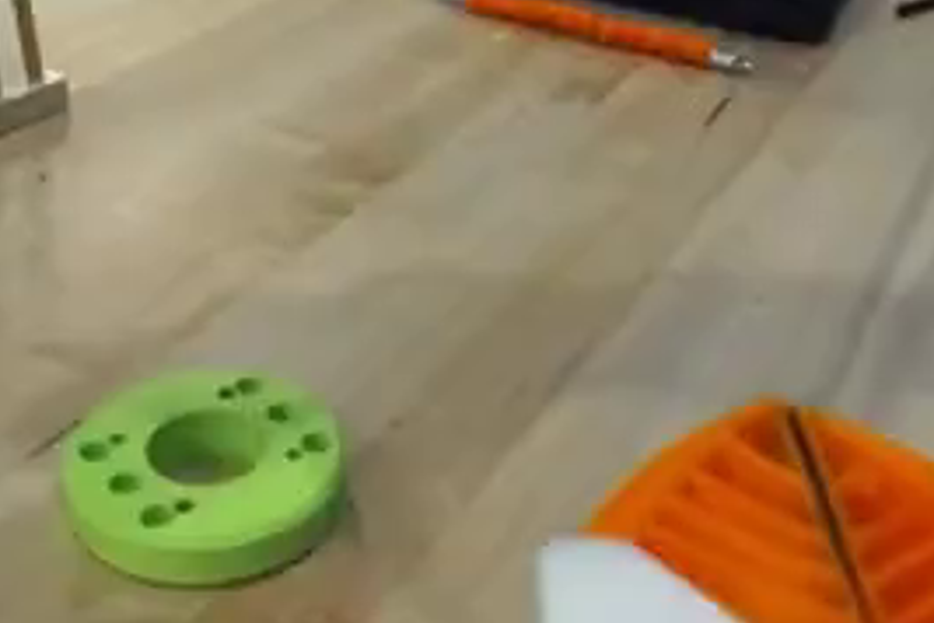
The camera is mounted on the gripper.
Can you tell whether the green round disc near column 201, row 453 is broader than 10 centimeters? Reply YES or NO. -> NO
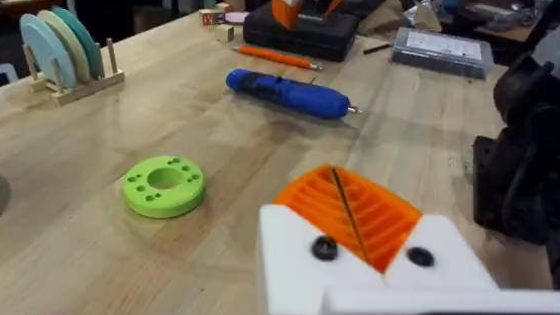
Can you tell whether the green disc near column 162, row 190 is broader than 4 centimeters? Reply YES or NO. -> YES
